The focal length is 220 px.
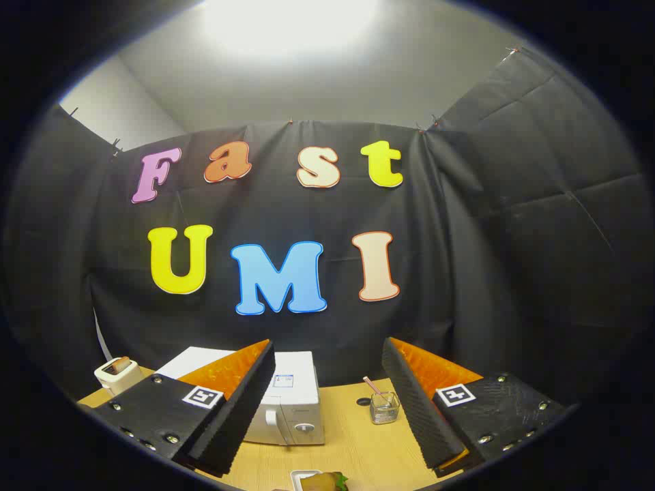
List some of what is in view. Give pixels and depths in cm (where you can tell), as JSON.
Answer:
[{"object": "small glass jar", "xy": [385, 408]}, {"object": "white toaster", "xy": [117, 373]}, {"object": "white microwave", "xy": [288, 402], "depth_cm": 32.3}, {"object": "small white plate", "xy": [300, 474]}]

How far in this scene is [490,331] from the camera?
0.581m

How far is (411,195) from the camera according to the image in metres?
0.916

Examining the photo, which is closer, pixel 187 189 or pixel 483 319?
pixel 483 319

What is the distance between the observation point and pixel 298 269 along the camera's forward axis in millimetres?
816

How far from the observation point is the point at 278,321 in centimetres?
77.1

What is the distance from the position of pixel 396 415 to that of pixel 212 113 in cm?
299.5

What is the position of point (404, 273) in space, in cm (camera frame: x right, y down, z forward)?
(30.8, 12.5, 84.7)

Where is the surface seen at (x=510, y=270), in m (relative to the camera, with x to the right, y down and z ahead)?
(0.607, 0.087, 0.557)

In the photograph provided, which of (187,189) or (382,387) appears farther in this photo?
(187,189)

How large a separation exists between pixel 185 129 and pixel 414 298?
9.448 feet

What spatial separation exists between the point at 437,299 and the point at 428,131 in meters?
0.957

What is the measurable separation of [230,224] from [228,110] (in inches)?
76.73

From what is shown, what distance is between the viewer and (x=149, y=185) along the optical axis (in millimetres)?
799

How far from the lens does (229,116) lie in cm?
181.1

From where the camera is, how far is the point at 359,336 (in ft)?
2.571

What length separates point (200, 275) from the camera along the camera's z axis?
77.0 centimetres

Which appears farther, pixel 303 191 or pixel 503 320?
pixel 303 191
